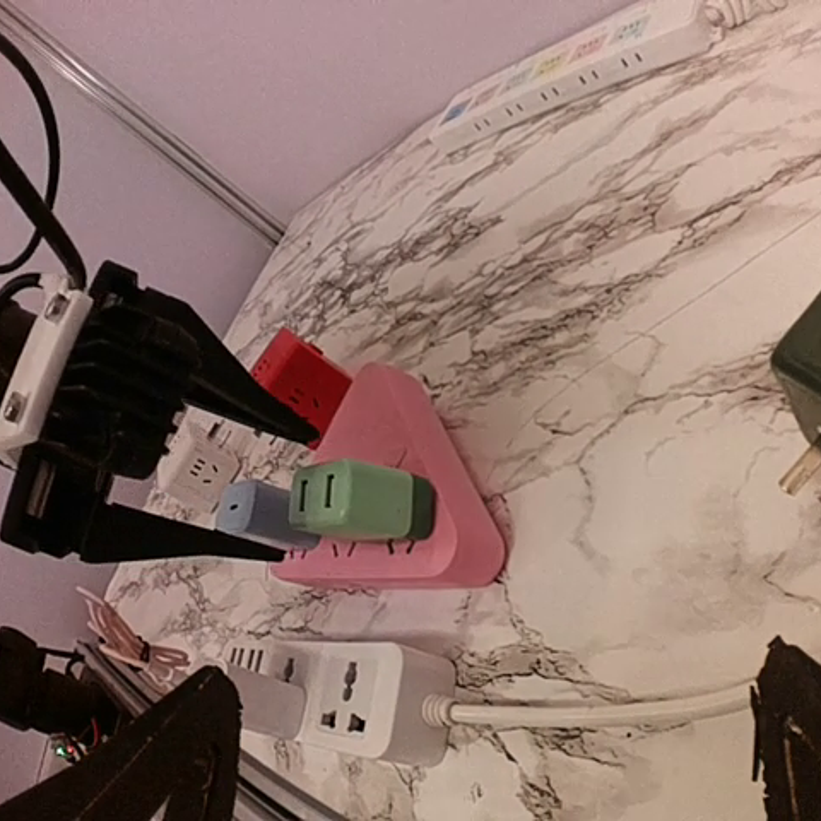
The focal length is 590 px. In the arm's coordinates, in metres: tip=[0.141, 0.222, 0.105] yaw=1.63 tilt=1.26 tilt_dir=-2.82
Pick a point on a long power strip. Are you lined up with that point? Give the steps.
Long power strip: pixel (652, 35)
Where the gripper would land if lowered vertically: (701, 742)
Error right in the image ≈ 0.105 m, ignoring height (the point only appears left of the landing spot because of the viewpoint)
Error up in the image ≈ 0.425 m
Image right, in the arm's axes = (cos(yaw), sin(yaw)) = (cos(1.63), sin(1.63)) = (-0.059, 0.998)
Image up, in the arm's axes = (-sin(yaw), cos(yaw)) = (-0.998, -0.059)
Move = error right · image right + error up · image up = 0.105 · (-0.059, 0.998) + 0.425 · (-0.998, -0.059) = (-0.430, 0.080) m
New position = tip + move = (0.141, 0.222) + (-0.430, 0.080) = (-0.289, 0.302) m
Length of the move = √((-0.430)² + 0.080²) = 0.437 m
Lined up (within 0.02 m)? 0.437 ≥ 0.02, so no
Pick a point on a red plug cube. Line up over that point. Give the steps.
Red plug cube: pixel (289, 368)
Where the gripper would land if lowered vertically: (701, 742)
Error right in the image ≈ -0.207 m
Error up in the image ≈ 0.251 m
Image right, in the arm's axes = (cos(yaw), sin(yaw)) = (cos(1.63), sin(1.63)) = (-0.059, 0.998)
Image up, in the arm's axes = (-sin(yaw), cos(yaw)) = (-0.998, -0.059)
Move = error right · image right + error up · image up = -0.207 · (-0.059, 0.998) + 0.251 · (-0.998, -0.059) = (-0.238, -0.221) m
New position = tip + move = (0.141, 0.222) + (-0.238, -0.221) = (-0.097, 0.001) m
Length of the move = √((-0.238)² + (-0.221)²) = 0.325 m
Lined up before moving (within 0.02 m)? 0.325 ≥ 0.02, so no
